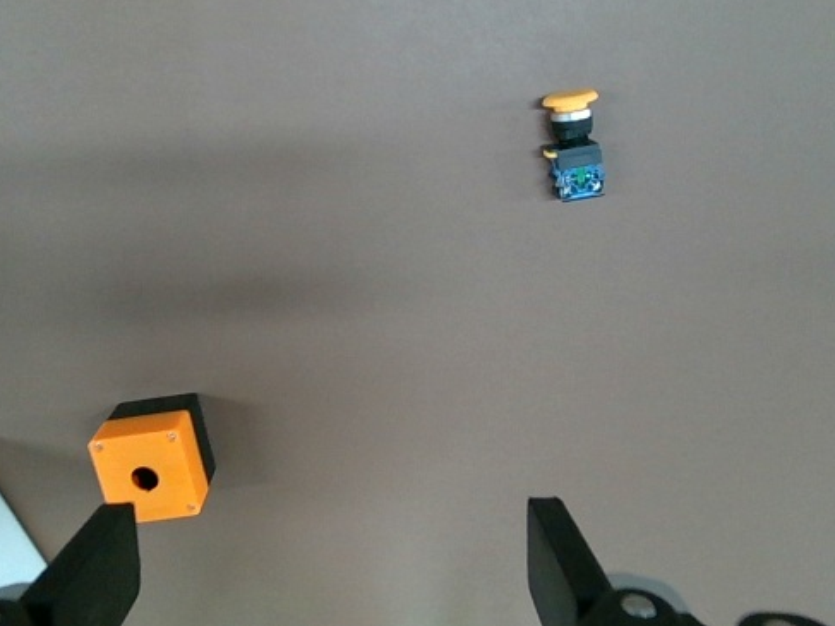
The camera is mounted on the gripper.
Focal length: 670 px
Horizontally speaking, is the yellow-orange cap right of the tool tip? -> Yes.
